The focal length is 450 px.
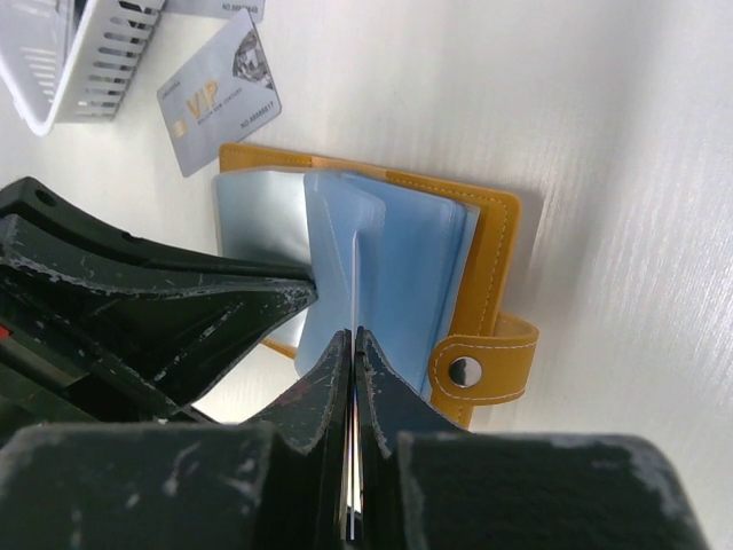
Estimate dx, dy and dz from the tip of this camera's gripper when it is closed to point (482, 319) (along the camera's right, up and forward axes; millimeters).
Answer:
(45, 6, 11)

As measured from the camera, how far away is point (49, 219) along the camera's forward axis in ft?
0.504

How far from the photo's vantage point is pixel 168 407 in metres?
0.189

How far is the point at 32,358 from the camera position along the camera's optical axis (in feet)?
0.466

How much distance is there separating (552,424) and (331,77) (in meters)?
0.169

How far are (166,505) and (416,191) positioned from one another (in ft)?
0.467

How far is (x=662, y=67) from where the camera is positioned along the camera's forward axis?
13.2 cm

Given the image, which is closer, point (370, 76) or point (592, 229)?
point (592, 229)

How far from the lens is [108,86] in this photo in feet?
0.862

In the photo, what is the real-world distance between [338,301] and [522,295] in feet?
0.243

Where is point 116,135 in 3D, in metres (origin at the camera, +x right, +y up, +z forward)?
(-0.164, 0.094, 0.291)

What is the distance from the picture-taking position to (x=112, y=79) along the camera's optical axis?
0.261 meters

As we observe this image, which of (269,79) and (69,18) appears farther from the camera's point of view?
(69,18)

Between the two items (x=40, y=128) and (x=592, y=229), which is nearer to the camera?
(x=592, y=229)

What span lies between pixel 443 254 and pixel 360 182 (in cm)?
4.4

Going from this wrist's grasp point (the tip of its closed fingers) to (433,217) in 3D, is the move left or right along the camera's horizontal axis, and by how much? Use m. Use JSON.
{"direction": "right", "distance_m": 0.027}

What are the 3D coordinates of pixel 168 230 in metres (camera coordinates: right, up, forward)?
(-0.123, 0.030, 0.279)

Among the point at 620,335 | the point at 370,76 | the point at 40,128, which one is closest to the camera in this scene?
the point at 620,335

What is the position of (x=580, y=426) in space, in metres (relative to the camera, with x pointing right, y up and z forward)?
(0.079, -0.055, 0.165)

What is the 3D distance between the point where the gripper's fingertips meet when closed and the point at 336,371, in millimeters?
46

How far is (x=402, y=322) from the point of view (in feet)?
0.565

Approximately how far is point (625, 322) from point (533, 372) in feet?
0.124

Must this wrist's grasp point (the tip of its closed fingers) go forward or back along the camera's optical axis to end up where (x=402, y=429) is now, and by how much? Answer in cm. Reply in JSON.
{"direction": "back", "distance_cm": 7.6}

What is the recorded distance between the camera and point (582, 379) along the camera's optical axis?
0.529 feet

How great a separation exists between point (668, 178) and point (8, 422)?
23.6cm

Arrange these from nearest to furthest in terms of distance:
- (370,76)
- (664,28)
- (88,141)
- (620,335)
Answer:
(664,28) < (620,335) < (370,76) < (88,141)

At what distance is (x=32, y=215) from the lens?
0.495 ft
